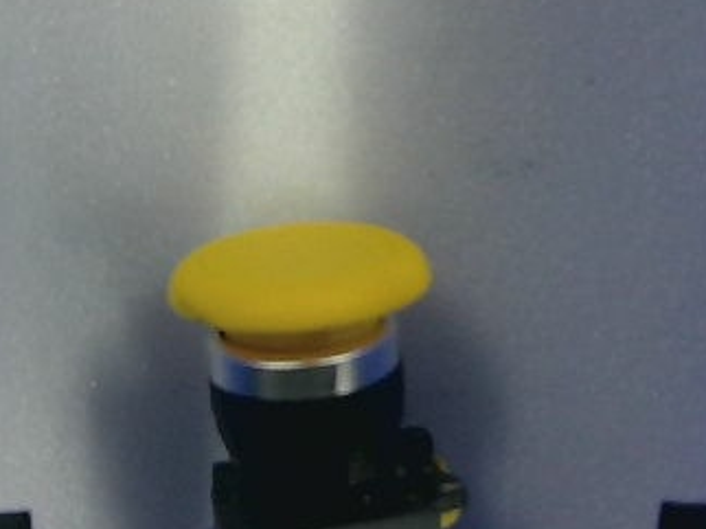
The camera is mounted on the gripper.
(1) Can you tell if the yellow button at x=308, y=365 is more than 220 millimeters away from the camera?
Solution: Nope.
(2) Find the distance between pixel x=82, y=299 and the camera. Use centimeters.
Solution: Estimated at 17.1 centimeters.
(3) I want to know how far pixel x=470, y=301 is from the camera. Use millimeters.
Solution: Pixel x=470, y=301 sits about 179 millimeters away.
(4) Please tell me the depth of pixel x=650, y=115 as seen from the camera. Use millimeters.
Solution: The camera is 174 millimeters from pixel x=650, y=115.
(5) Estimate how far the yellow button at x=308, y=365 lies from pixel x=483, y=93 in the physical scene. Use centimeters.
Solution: I get 5.8 centimeters.
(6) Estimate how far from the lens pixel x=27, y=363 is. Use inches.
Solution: Roughly 6.8 inches from the viewpoint.
